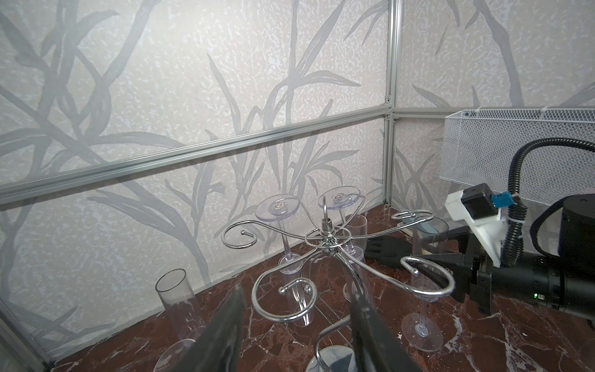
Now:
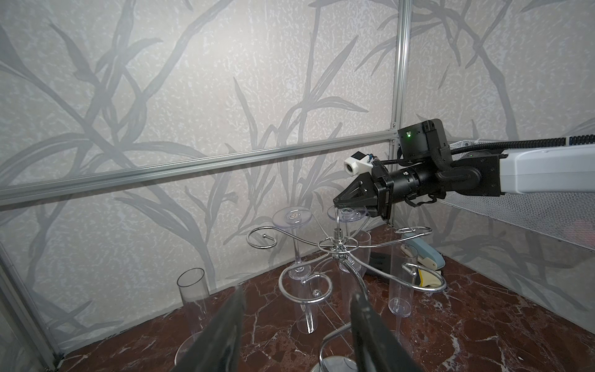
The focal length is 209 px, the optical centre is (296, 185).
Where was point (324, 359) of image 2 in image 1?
[323, 351]
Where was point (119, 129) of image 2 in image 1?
[81, 120]
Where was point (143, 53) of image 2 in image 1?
[97, 30]
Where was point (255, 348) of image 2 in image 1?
[251, 342]
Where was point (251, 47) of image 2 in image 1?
[225, 17]
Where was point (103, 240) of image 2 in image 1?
[80, 243]
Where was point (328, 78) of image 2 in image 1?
[315, 50]
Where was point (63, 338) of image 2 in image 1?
[52, 346]
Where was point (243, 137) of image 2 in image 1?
[224, 122]
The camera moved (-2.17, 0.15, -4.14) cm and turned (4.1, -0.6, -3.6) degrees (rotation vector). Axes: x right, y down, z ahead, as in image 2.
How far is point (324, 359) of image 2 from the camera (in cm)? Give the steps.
In image 1: (323, 351)
Lens distortion: small, but non-square pixels can throw off triangulation
Depth by eye ≈ 45.2 cm
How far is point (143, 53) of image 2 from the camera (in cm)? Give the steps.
In image 1: (97, 30)
Lens distortion: small, but non-square pixels can throw off triangulation
Depth by eye ≈ 48.5 cm
